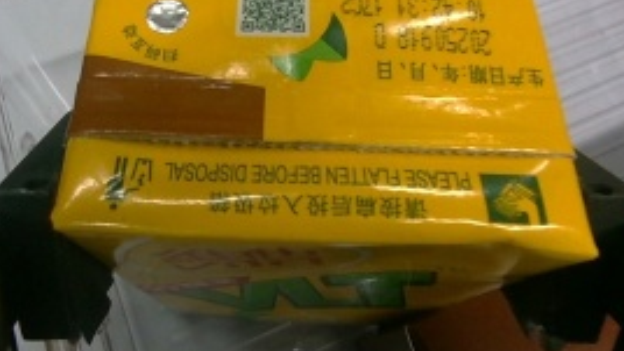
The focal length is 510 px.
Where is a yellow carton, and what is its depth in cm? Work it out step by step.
Pixel: (317, 166)
Edge pixels: (71, 136), (572, 158)
Size in the image = √((572 − 71)² + (158 − 136)²) = 501 px
Physical size ≈ 6.1 cm
Distance from the camera = focal length × physical size ÷ size in the image = 510 × 6.1 ÷ 501 = 6.2 cm
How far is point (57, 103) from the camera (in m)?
0.191
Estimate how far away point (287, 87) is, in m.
0.063
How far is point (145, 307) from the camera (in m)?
0.157
